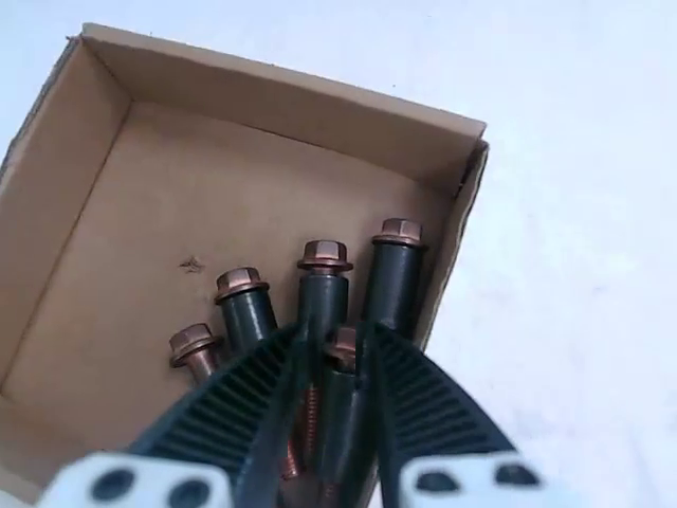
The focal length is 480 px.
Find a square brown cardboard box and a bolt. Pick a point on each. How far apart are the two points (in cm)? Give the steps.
Square brown cardboard box: pixel (159, 153), depth ~ 20.0 cm
Bolt: pixel (194, 344), depth ~ 16.5 cm
Offset across the image ~ 7.8 cm
Depth offset = 20.0 - 16.5 = 3.5 cm
Distance = sqrt(offset across the image**2 + depth offset**2) = sqrt(7.8**2 + 3.5**2) = 8.5 cm
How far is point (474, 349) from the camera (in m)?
0.170
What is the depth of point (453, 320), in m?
0.173
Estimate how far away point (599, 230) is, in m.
0.174
